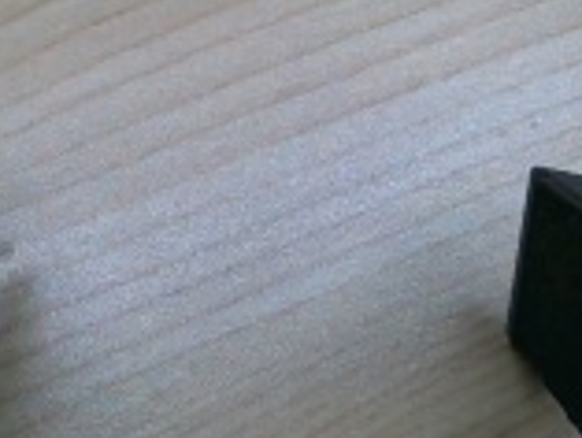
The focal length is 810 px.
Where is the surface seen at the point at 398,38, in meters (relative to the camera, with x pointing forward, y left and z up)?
(0.134, -0.017, 0.030)

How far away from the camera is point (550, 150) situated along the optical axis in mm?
129

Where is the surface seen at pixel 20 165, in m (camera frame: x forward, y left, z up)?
(0.116, 0.040, 0.008)

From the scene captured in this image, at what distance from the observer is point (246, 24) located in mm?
132

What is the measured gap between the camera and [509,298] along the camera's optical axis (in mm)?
118

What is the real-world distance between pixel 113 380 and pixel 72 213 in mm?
25

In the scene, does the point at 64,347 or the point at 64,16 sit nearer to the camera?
the point at 64,347

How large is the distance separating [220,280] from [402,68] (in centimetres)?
4.7

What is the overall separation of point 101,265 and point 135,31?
0.134ft

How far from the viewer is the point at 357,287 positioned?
115 mm

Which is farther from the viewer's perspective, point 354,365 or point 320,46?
point 320,46

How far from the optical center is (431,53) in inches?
5.28

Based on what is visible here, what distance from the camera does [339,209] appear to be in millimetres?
120

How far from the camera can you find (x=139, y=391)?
0.343ft

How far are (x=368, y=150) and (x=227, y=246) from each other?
0.027 m

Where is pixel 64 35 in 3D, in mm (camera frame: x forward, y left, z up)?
(126, 37, 30)

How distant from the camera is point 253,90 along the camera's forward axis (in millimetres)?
126

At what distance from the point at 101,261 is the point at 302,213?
3.0 centimetres

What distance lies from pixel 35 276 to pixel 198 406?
0.094ft

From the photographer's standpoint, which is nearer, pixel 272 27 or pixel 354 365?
pixel 354 365

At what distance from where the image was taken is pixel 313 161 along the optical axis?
123mm
